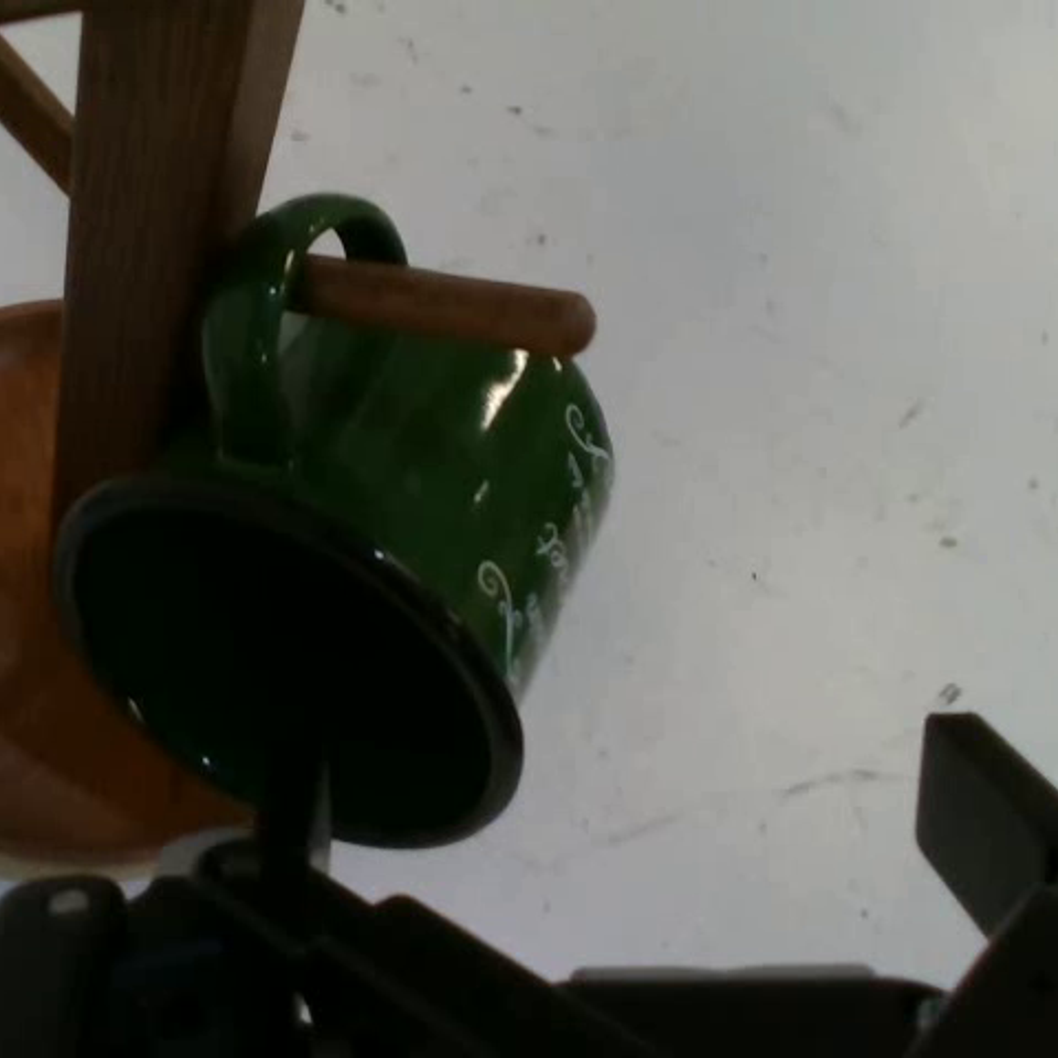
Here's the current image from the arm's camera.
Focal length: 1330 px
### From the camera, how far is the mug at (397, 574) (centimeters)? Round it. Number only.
20

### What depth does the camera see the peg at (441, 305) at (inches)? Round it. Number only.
8

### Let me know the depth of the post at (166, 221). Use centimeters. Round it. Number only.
20

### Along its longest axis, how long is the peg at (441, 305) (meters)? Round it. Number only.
0.05

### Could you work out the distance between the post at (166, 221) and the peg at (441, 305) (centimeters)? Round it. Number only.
4

